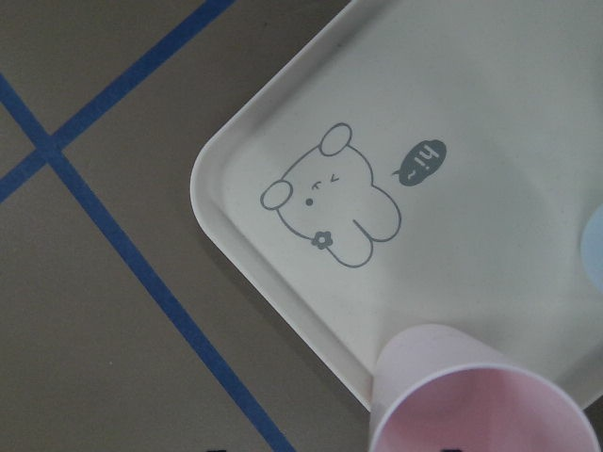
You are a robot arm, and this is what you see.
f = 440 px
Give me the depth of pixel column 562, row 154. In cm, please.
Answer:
21.5
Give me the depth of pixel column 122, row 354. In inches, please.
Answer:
9.4
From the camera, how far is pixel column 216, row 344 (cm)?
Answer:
23.5
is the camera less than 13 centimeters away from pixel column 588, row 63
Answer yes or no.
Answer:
no
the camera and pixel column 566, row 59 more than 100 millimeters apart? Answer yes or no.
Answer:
yes
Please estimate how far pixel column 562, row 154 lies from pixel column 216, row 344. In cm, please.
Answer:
20.1
